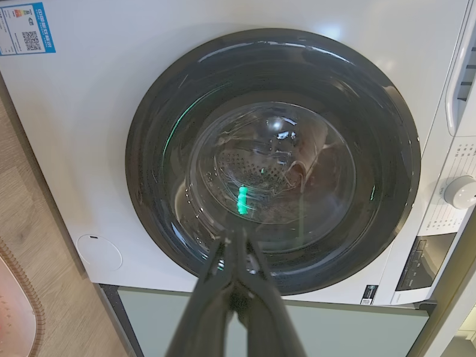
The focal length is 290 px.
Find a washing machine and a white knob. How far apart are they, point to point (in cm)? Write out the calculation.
Washing machine: at (100, 112), depth ≈ 49.0 cm
White knob: at (461, 192), depth ≈ 46.2 cm
Offset in the image plane ≈ 60.5 cm
Depth offset = 49.0 - 46.2 = 2.8 cm
Distance = √(offset in the image plane² + depth offset²) = √(60.5² + 2.8²) = 60.6 cm
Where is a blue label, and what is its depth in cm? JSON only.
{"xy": [20, 27], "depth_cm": 43.6}
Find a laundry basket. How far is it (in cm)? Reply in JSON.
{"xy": [17, 292], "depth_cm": 41.1}
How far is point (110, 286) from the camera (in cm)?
78.3
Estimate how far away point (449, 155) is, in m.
0.447
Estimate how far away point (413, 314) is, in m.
0.690
